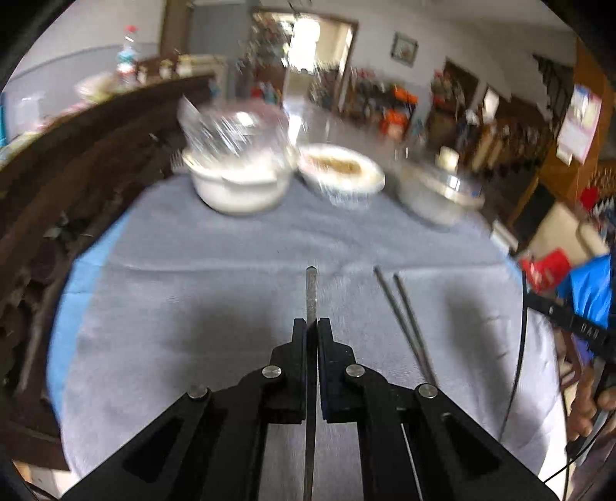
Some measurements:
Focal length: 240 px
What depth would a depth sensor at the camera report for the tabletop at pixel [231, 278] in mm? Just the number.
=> 267
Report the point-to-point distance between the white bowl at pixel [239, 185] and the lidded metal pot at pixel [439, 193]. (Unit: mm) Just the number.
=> 344
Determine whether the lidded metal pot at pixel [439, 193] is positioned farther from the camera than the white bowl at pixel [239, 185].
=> Yep.
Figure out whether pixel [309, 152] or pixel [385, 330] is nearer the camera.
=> pixel [385, 330]
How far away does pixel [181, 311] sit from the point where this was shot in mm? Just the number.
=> 225
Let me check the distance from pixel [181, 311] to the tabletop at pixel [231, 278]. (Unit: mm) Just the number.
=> 71
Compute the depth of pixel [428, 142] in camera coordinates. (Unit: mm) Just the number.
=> 3746
